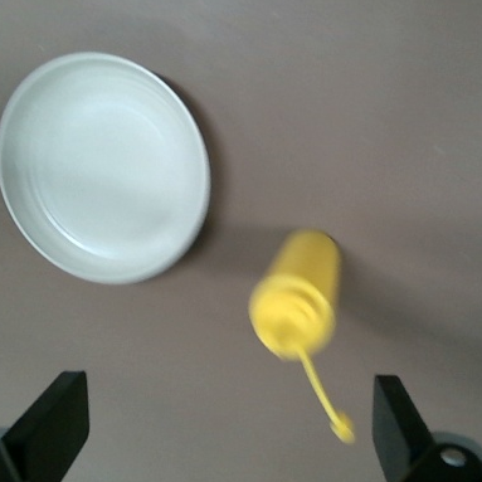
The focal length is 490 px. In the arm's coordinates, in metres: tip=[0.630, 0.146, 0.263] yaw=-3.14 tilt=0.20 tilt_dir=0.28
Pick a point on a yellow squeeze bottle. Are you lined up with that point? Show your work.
Yellow squeeze bottle: at (293, 301)
Going straight down, the gripper lands at: (297, 255)
Error right in the image ≈ 0.005 m
Error up in the image ≈ -0.013 m
Image right, in the arm's axes = (cos(yaw), sin(yaw)) = (cos(-3.14), sin(-3.14)) = (-1.000, -0.002)
Image up, in the arm's axes = (-sin(yaw), cos(yaw)) = (0.002, -1.000)
Move = error right × image right + error up × image up = 0.005 × (-1.000, -0.002) + (-0.013) × (0.002, -1.000) = (-0.005, 0.013) m
Target = tip + move = (0.630, 0.146) + (-0.005, 0.013) = (0.625, 0.159) m
Length of the move = √((-0.005)² + 0.013²) = 0.014 m
Lined up (within 0.02 m)? 0.014 < 0.02, so yes
